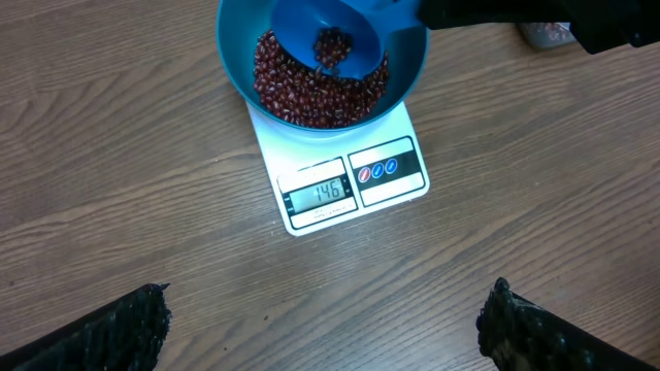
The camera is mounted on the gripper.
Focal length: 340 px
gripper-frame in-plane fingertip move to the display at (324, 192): Left 1 centimetre, then down 8 centimetres
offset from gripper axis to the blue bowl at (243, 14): Left 8 centimetres, then up 8 centimetres
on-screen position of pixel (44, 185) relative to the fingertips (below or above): Above
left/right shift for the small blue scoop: Left 2 centimetres
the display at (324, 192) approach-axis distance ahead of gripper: 23 centimetres
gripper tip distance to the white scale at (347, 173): 25 centimetres
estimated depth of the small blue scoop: 28 centimetres
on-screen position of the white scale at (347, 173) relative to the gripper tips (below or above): Above
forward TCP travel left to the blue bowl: 25 centimetres
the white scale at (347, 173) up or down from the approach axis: Down
